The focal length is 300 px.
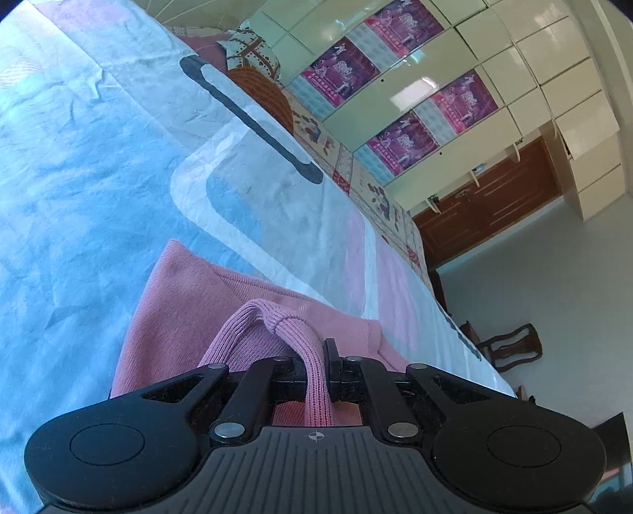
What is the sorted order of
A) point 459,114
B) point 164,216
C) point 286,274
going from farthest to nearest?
point 459,114
point 286,274
point 164,216

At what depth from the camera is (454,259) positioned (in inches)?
136.61

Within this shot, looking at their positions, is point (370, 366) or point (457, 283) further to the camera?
point (457, 283)

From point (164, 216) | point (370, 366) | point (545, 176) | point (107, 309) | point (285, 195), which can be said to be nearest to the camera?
point (370, 366)

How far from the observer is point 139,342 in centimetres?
12.5

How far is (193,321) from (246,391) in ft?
0.302

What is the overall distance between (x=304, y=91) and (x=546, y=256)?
113.69 inches

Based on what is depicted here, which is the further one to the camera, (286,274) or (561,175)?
(561,175)

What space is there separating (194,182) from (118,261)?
9.5 centimetres

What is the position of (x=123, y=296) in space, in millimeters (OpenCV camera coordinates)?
(-103, 12, 133)

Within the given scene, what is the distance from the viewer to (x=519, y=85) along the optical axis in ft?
5.126

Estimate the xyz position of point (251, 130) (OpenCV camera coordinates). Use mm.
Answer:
(-76, -165, 308)

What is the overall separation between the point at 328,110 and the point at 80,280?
227.1cm

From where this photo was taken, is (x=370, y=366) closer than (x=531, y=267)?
Yes

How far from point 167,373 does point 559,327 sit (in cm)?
298.5

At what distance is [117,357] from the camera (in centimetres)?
11.7

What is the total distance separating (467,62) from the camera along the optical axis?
1.561m

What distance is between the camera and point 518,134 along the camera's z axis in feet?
6.101

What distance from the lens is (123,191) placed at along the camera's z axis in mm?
155

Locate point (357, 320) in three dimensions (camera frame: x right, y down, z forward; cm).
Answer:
(3.8, 4.4, 28.1)

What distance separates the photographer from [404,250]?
5.044 feet

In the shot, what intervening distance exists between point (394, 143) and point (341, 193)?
2.041m

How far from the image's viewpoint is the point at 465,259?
340.0 centimetres
